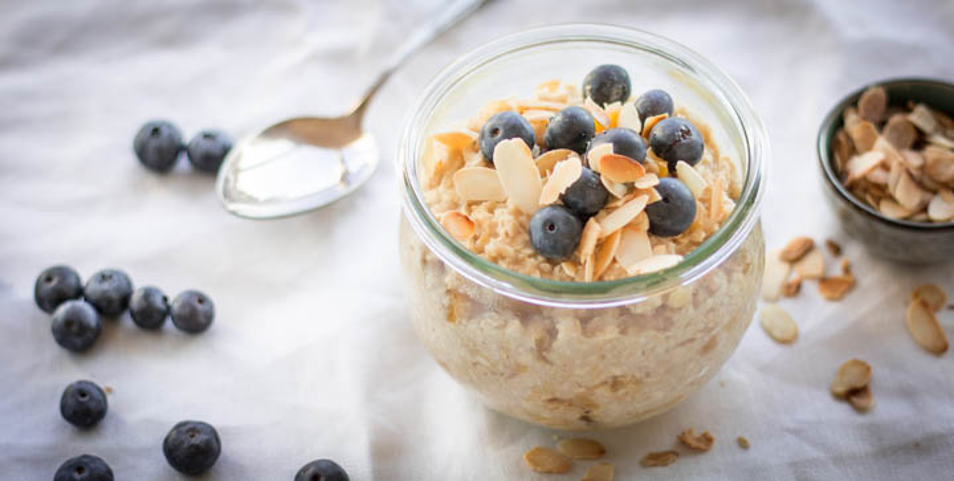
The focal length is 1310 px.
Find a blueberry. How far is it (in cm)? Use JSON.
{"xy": [676, 142], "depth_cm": 35.5}
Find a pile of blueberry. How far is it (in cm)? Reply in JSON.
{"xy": [624, 142], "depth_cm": 34.8}
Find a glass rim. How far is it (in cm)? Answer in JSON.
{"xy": [584, 289], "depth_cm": 33.4}
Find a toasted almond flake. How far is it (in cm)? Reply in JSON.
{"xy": [518, 174], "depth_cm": 35.1}
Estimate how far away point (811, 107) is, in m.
0.496
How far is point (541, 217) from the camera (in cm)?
34.3
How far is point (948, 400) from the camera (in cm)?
41.3
